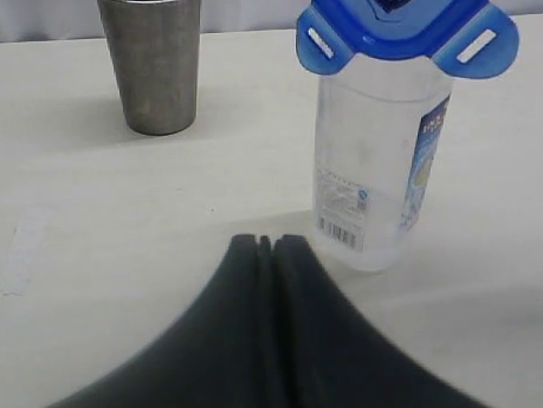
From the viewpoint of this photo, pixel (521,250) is 0.40 m away.
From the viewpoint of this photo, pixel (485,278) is 0.38 m away.
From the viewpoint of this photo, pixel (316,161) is 0.36 m away.
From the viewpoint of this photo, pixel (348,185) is 0.34 m away.
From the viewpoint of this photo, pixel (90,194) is 0.44 m away.
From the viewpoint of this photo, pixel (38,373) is 0.32 m away.
